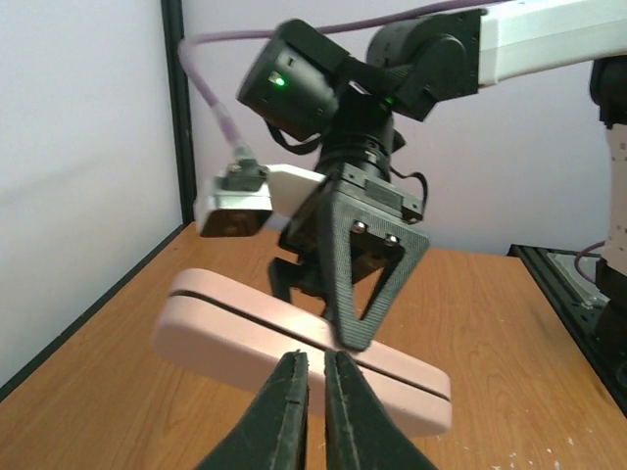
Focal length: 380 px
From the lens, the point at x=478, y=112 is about 72.3 centimeters away.
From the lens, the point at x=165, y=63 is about 74.2 centimeters away.
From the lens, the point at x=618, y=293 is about 48.2 centimeters away.
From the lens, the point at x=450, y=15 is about 25.6 centimeters away.
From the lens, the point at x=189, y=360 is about 17.6 centimeters away.
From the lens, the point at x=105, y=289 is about 63.7 centimeters away.
